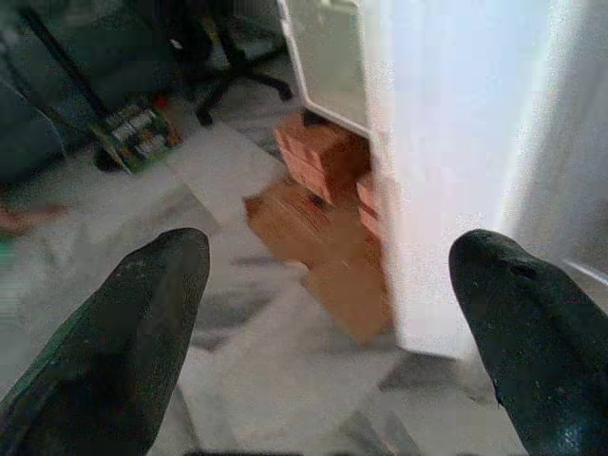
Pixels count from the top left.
Point (304, 344) — depth? Answer in centimetres. A rough figure will do.
87
I want to know how far point (308, 251) is from the camera. Answer in centimetres. A rough figure will do.
101
Find the depth of point (135, 321). Answer in centimetres. A rough figure will do.
6
For this photo, is point (292, 191) or point (318, 26) closer to the camera?
point (318, 26)
